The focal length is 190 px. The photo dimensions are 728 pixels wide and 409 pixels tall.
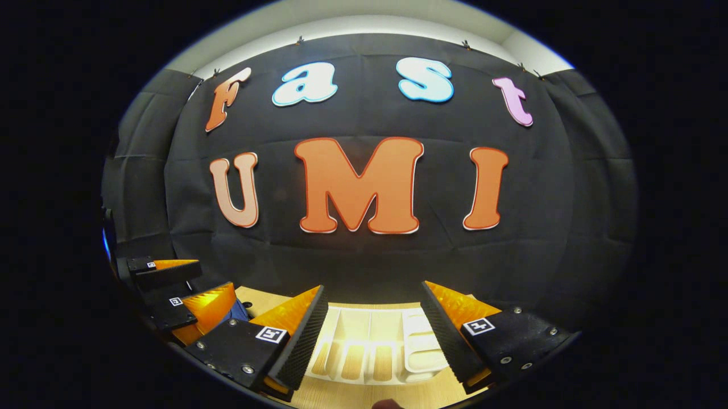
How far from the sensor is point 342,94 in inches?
17.01

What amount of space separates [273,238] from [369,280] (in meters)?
0.371

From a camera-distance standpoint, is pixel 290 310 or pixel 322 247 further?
pixel 322 247

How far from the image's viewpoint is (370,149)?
0.463 metres

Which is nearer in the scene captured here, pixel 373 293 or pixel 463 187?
pixel 463 187

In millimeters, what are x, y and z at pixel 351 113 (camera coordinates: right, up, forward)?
(-41, 303, 444)

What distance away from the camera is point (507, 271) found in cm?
54.1

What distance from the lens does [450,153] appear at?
0.453m

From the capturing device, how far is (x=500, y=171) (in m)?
0.454

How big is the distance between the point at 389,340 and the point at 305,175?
0.600 m

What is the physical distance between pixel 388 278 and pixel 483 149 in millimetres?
563

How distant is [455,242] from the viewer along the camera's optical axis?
520 millimetres

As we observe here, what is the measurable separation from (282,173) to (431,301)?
525 millimetres

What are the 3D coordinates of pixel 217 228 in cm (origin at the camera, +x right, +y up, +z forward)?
(-62.6, -8.8, 57.9)

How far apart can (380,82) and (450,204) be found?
0.465 meters

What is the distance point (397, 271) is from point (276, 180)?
503 millimetres

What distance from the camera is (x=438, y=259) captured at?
540mm

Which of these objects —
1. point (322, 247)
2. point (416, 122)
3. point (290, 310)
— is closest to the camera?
point (290, 310)

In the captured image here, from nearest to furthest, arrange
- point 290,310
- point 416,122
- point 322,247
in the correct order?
point 290,310
point 416,122
point 322,247

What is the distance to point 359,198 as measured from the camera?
1.619ft

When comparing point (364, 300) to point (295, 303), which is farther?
point (364, 300)

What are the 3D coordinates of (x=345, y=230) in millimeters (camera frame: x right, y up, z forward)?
(-60, -71, 532)

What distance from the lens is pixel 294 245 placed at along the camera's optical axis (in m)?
0.567
